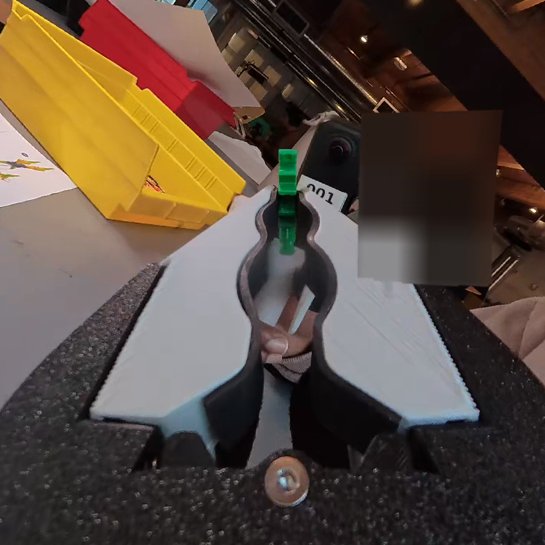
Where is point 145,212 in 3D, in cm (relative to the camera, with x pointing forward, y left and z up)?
(43.0, 13.6, 6.9)

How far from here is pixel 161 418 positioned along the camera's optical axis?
2.66 inches

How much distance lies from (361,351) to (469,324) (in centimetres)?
2.5

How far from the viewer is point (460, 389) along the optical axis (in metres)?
0.069

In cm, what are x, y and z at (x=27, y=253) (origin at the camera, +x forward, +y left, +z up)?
(30.0, 17.9, 1.7)

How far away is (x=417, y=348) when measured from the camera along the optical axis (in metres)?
0.076

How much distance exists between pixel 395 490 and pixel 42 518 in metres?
0.046

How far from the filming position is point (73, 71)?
414 mm

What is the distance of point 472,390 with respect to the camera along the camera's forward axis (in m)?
0.069

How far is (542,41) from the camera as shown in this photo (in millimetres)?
3469

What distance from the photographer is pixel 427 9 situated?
341.7 centimetres

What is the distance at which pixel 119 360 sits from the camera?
7.7 cm

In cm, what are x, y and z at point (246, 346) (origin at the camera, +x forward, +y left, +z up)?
(7.8, 0.4, -1.4)

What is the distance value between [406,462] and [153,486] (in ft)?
0.117

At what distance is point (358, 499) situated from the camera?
53 millimetres
